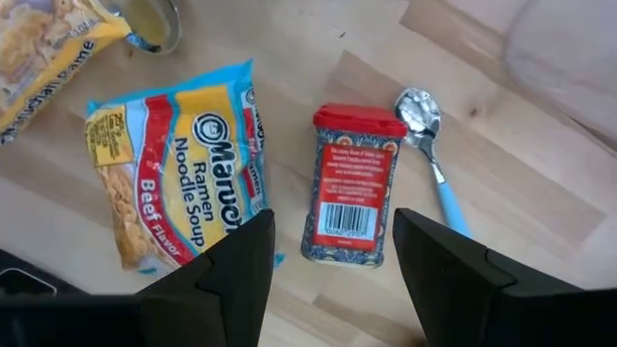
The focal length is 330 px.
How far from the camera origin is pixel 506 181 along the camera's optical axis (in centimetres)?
22.4

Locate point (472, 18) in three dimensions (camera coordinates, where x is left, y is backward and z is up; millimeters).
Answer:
(-100, -197, 95)

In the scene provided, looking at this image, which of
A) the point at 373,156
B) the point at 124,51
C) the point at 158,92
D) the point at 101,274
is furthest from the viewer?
the point at 101,274

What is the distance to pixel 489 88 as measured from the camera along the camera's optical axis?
208mm

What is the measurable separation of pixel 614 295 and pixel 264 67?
205 millimetres

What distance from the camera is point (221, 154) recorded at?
0.196 m

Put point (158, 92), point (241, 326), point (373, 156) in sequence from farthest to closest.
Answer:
point (158, 92), point (373, 156), point (241, 326)

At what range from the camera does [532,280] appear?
2.49 inches

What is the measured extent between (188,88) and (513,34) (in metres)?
0.200

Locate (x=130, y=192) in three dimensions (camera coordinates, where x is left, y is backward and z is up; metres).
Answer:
(0.109, -0.201, -0.011)

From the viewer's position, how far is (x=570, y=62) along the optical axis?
0.200m

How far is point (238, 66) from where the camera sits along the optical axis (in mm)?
187

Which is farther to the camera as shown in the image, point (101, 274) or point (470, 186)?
point (101, 274)

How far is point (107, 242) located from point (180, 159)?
12.2cm

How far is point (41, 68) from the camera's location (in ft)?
0.610

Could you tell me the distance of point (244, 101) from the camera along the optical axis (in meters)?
0.187

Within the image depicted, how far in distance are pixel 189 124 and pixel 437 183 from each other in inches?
6.58

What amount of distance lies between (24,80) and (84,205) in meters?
0.102

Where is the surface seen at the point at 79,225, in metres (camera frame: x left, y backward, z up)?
(0.181, -0.258, -0.041)

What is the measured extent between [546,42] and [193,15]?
0.727 ft

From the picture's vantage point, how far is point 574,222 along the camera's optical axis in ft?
0.752

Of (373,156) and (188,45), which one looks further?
(188,45)

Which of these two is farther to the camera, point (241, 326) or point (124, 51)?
point (124, 51)
